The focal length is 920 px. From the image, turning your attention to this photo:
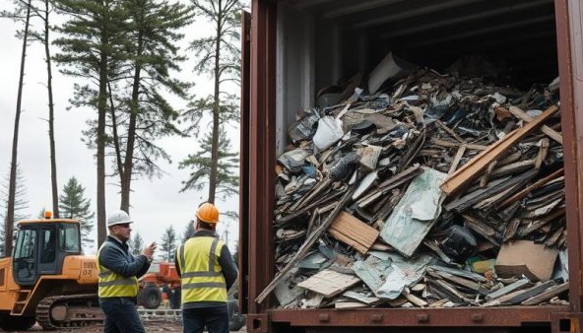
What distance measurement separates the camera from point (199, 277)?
6.73m

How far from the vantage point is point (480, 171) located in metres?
7.44

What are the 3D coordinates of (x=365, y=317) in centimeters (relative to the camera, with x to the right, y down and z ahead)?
(58, 118, 720)

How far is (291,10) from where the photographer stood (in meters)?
8.66

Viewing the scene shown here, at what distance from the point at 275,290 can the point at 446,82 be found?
2687 millimetres

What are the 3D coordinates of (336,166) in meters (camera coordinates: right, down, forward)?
(0.40, 0.00, 8.09)

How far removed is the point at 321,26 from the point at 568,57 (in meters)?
3.31

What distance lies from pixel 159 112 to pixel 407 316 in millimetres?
25650

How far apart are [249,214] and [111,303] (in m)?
1.48

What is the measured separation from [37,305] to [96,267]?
1465 mm

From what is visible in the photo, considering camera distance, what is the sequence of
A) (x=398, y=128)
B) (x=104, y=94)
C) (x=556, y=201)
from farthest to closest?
1. (x=104, y=94)
2. (x=398, y=128)
3. (x=556, y=201)

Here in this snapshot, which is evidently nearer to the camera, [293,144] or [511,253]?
[511,253]

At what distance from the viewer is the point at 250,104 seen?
8226mm

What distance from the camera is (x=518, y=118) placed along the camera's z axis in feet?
25.7

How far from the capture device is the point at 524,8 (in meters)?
8.75

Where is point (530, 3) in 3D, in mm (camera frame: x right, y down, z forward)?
(2255, -1539, 8621)

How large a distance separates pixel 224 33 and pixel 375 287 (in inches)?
1003

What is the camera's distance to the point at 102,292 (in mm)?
7236

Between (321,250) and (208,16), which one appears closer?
(321,250)

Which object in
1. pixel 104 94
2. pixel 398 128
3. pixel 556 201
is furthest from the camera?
pixel 104 94

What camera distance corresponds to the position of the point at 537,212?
7.05 metres

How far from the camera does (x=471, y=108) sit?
8.42 metres
